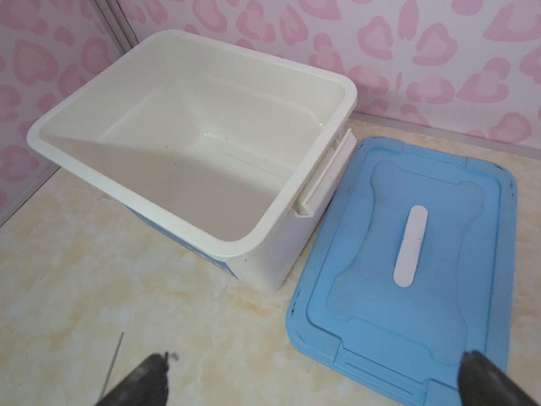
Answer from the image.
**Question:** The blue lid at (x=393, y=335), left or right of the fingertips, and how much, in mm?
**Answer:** Maybe 96 mm to the right.

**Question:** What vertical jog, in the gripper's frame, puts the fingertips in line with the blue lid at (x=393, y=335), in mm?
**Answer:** Go 207 mm down.

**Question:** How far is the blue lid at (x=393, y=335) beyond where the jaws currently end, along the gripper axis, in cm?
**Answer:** Roughly 19 cm.

